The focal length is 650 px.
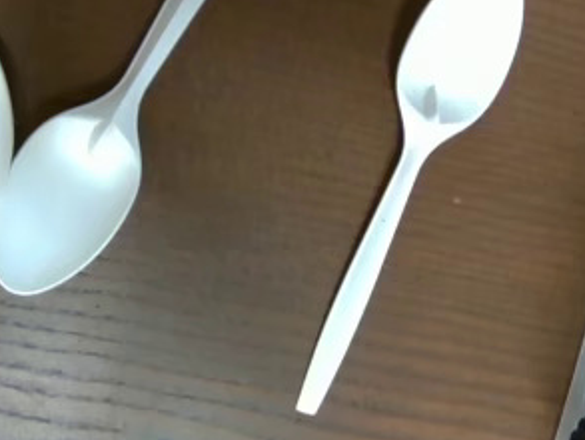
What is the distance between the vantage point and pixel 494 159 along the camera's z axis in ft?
0.79

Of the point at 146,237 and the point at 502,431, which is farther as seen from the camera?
the point at 502,431

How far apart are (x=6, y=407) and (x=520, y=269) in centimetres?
19.1

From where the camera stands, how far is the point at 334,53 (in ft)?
0.72

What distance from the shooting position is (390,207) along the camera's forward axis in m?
0.23

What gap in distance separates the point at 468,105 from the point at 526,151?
34mm

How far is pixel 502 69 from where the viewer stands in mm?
227

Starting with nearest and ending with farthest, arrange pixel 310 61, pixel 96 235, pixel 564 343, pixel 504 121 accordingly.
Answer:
pixel 96 235, pixel 310 61, pixel 504 121, pixel 564 343

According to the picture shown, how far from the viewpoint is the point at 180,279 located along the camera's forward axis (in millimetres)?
218

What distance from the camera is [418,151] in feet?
0.75

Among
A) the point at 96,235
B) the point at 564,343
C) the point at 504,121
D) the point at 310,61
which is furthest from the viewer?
the point at 564,343

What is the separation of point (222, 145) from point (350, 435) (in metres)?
0.12

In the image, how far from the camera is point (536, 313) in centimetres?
25.6

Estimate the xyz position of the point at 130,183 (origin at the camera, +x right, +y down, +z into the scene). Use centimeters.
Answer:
(-5.1, -1.2, 20.1)

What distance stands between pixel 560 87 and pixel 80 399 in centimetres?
20.5

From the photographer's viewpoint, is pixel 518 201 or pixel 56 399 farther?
pixel 518 201

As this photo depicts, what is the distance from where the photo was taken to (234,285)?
22.3cm

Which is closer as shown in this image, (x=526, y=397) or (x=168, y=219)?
(x=168, y=219)

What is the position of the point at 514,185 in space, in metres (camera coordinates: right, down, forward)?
(0.082, -0.013, 0.245)

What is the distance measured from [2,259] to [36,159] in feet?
0.10

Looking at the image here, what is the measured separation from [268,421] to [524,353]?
10.4cm

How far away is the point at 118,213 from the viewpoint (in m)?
0.20

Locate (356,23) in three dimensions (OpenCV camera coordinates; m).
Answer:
(0.021, -0.067, 0.222)
